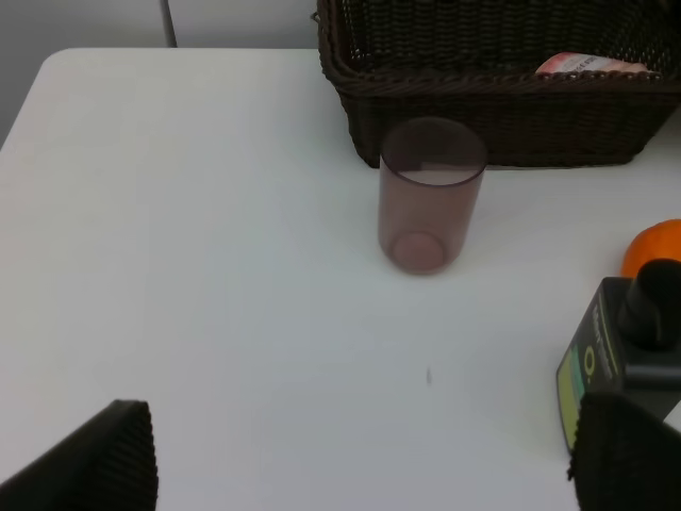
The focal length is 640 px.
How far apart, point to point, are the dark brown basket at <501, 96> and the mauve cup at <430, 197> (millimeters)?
120 mm

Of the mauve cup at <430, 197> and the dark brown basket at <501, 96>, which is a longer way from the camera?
the dark brown basket

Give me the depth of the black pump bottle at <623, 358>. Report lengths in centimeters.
30.6 cm

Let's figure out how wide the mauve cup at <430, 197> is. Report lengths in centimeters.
6.2 cm

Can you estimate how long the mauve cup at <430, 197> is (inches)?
4.3 in

